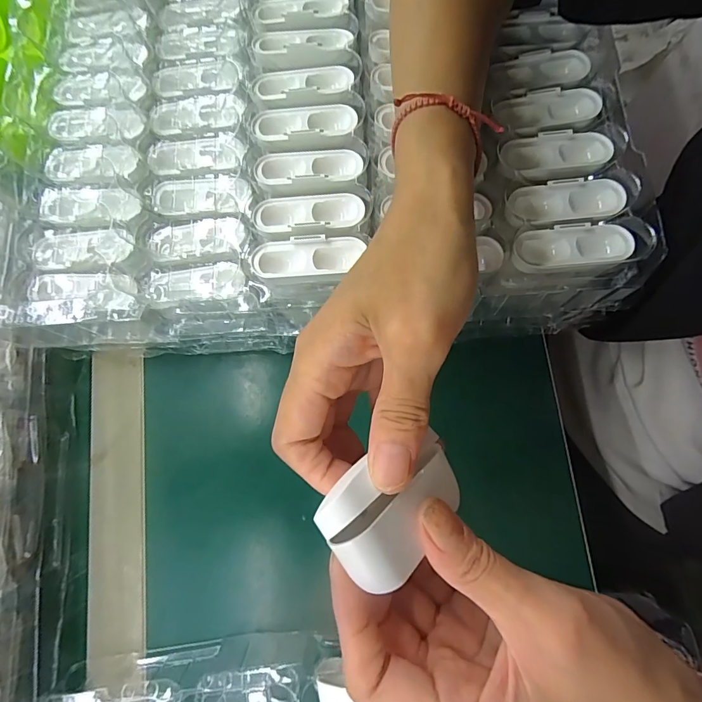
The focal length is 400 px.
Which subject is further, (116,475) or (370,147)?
(116,475)

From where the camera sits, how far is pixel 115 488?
0.962 ft

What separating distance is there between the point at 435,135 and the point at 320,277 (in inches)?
3.64

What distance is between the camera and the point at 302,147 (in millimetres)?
257

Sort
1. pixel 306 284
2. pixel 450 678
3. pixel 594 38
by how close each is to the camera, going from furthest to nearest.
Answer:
pixel 594 38, pixel 306 284, pixel 450 678

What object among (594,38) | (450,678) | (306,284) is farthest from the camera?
(594,38)

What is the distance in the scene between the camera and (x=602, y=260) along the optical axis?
0.755 ft

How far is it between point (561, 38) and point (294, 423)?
1.024 feet

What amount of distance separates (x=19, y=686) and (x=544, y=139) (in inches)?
18.68

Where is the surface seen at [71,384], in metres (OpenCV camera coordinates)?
(-0.218, 0.026, 0.314)

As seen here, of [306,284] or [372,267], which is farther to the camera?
[306,284]

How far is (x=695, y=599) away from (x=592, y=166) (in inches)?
33.97

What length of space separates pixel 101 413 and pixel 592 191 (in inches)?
14.47

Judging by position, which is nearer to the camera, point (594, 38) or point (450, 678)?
point (450, 678)

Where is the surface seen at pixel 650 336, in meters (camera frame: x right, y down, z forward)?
(0.188, -0.009, 0.253)

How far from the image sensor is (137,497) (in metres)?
0.29

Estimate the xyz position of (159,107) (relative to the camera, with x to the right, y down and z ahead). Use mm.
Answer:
(-133, -170, 282)

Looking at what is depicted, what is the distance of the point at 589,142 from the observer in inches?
9.82

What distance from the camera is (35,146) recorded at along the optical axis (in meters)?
0.28

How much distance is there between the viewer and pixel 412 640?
16.5 centimetres

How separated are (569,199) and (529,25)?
5.15 inches

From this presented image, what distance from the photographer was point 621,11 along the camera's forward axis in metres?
0.22

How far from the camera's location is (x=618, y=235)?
234 millimetres
